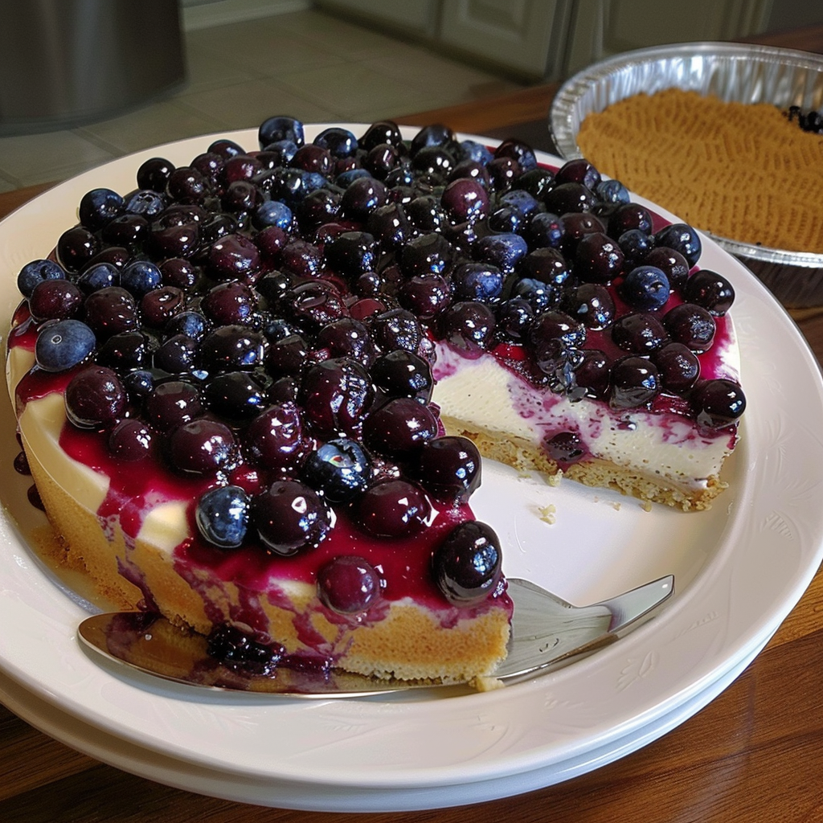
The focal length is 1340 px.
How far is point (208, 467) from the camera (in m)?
0.344
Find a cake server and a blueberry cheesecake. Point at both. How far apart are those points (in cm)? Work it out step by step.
Cake server: at (300, 677), depth ≈ 34.0 cm
Blueberry cheesecake: at (357, 383), depth ≈ 36.1 cm
Offset in the image plane ≈ 7.6 cm
Depth offset = 36.1 - 34.0 = 2.1 cm
Straight-line distance = √(offset in the image plane² + depth offset²) = √(7.6² + 2.1²) = 7.9 cm
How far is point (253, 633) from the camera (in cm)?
34.5
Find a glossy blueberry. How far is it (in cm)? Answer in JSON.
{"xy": [468, 562], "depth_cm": 33.2}
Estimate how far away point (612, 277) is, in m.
0.428
